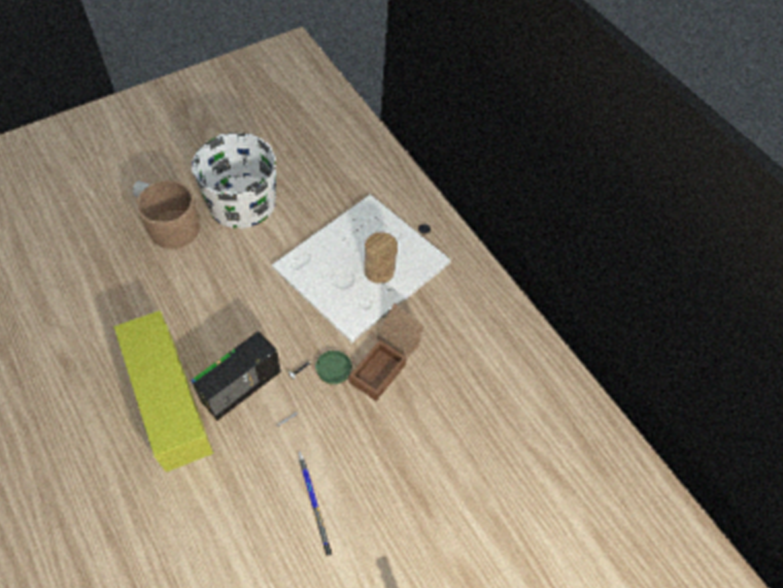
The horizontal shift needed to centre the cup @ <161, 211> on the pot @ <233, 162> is 116 mm.
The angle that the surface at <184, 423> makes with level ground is 1 degree.
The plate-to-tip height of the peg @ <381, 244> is 63 mm.
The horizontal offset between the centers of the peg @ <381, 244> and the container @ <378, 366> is 168 mm.
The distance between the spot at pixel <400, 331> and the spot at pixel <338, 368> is 100 mm.
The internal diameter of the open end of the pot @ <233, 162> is 120 mm.
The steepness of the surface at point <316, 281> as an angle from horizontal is 0 degrees.
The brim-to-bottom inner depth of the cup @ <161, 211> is 60 mm.
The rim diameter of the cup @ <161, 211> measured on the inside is 78 mm.
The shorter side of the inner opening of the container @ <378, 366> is 37 mm.
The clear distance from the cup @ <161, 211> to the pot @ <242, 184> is 13 mm.
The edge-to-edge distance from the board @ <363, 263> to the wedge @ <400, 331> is 15 mm.
